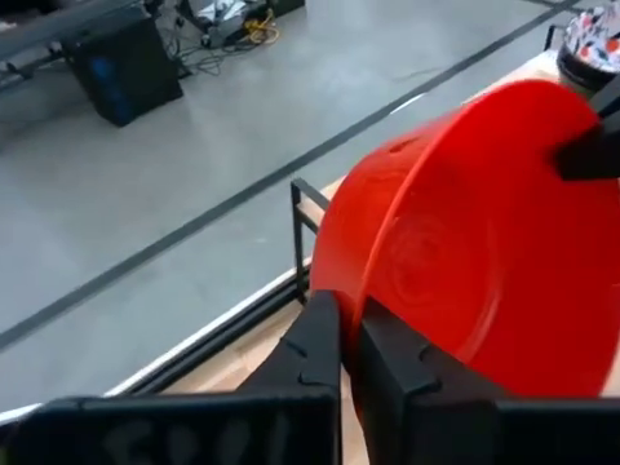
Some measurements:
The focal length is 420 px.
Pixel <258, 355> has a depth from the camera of 1.6 ft.
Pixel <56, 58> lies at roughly 8.5 ft from the camera.
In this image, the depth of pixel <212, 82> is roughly 8.7 ft.
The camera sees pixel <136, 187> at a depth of 6.8 ft.
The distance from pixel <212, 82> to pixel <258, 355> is 8.2 ft.
